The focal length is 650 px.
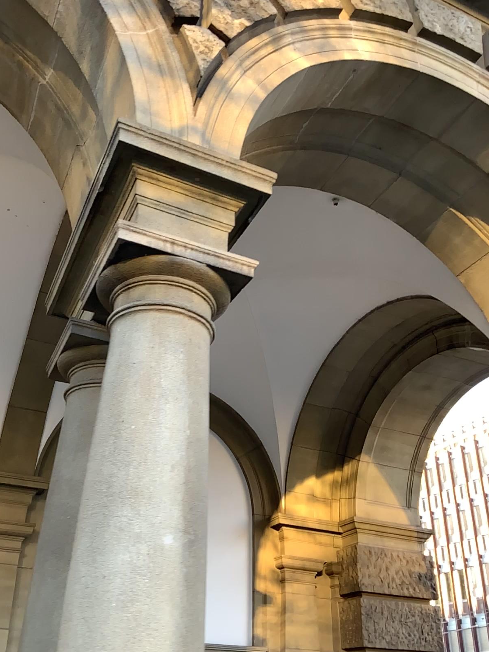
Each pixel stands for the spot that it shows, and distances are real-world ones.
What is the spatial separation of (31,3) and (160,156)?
52.4 inches

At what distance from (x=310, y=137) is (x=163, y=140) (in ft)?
6.00

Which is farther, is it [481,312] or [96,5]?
[481,312]

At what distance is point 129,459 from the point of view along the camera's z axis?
187cm

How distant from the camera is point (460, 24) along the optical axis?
380 cm

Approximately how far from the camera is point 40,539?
7.89 feet

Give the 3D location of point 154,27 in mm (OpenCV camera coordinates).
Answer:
(-377, -1244, 2744)

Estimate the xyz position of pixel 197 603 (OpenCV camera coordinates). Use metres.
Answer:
(-0.13, 0.76, 1.75)

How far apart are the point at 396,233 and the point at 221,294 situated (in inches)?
106

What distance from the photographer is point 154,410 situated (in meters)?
1.96

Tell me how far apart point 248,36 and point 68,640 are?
8.49 ft

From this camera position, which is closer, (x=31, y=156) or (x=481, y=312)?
(x=31, y=156)

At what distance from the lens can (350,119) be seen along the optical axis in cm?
390

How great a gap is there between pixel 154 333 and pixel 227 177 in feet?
2.28

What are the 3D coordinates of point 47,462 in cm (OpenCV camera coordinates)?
(-81, 56, 262)

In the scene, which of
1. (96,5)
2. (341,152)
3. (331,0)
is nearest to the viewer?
(96,5)

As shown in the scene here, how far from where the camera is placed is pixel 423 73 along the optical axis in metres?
3.62

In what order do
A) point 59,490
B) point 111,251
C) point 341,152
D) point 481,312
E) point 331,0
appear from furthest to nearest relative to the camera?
point 481,312
point 341,152
point 331,0
point 59,490
point 111,251

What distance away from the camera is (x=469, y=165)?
410cm

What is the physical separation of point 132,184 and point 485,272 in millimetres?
2958

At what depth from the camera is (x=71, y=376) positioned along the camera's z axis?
9.18 ft

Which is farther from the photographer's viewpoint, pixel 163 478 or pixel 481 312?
pixel 481 312

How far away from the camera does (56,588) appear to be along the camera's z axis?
7.36ft
